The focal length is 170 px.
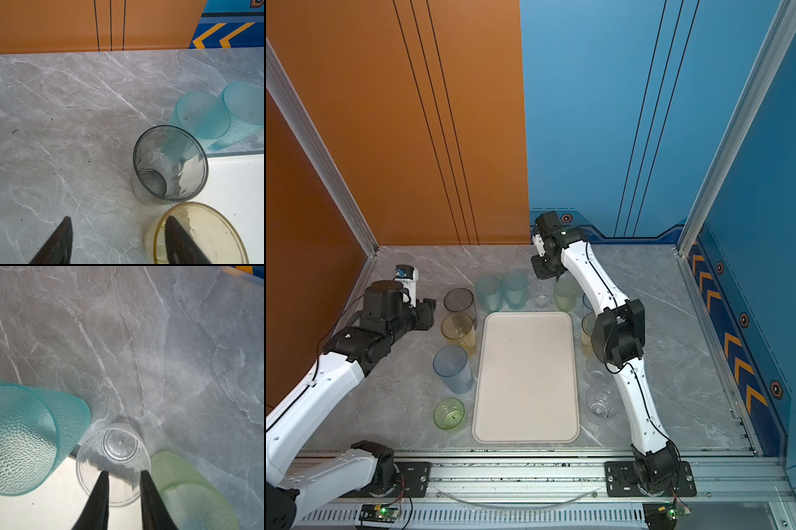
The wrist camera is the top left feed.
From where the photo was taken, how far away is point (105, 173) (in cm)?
31.8

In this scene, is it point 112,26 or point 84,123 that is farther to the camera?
point 112,26

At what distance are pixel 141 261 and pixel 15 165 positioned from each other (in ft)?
0.897

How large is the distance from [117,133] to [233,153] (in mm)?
241

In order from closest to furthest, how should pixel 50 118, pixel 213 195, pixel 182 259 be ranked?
pixel 182 259 → pixel 213 195 → pixel 50 118

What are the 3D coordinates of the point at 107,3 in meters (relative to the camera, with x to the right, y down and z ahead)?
(-0.061, -0.289, 0.397)

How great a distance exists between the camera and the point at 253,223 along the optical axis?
0.988 ft

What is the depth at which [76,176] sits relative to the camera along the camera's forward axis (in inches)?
12.21

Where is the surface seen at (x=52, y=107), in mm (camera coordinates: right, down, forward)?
(-184, -52, 372)

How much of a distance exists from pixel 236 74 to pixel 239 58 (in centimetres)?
6.3

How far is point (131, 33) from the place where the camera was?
1.532 feet

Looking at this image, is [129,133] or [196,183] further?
[129,133]

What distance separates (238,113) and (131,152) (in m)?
0.191

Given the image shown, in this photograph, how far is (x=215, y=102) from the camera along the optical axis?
0.274 metres

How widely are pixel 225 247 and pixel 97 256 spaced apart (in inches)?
7.41

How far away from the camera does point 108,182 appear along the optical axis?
0.310m

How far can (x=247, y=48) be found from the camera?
1.716ft

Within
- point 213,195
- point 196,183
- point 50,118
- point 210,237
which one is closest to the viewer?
point 210,237

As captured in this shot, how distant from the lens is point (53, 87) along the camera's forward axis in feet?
1.304

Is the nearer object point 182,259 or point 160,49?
point 182,259

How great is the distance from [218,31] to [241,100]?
12.50 inches

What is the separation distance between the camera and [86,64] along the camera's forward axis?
0.442 meters

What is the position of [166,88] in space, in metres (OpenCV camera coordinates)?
(0.083, -0.103, 0.428)
